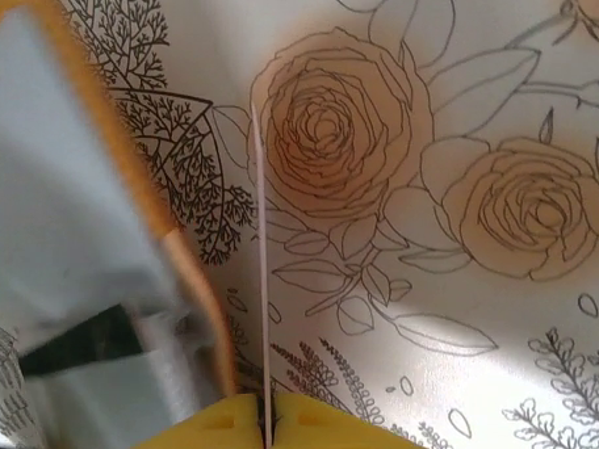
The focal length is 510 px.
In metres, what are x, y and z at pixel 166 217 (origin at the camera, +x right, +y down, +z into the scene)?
(-0.033, -0.002, 0.125)

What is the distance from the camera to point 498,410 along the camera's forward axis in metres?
0.109

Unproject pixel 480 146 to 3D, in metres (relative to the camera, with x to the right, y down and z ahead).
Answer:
(0.033, -0.014, 0.098)

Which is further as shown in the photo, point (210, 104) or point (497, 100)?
point (210, 104)

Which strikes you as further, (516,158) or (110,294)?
(110,294)

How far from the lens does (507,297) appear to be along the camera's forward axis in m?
0.103

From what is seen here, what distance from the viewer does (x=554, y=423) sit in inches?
4.13

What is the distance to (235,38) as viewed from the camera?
0.111 meters

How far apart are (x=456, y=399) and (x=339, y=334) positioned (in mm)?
28

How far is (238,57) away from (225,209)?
0.035m

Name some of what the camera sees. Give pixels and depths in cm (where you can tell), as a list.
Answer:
- card holder (33, 187)
- pale credit card (264, 278): 12.2 cm

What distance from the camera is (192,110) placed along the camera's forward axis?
4.75 inches

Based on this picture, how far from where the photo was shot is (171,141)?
125mm

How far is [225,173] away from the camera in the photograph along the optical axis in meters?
0.121

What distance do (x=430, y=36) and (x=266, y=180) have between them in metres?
0.045

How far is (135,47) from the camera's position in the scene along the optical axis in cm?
12.2
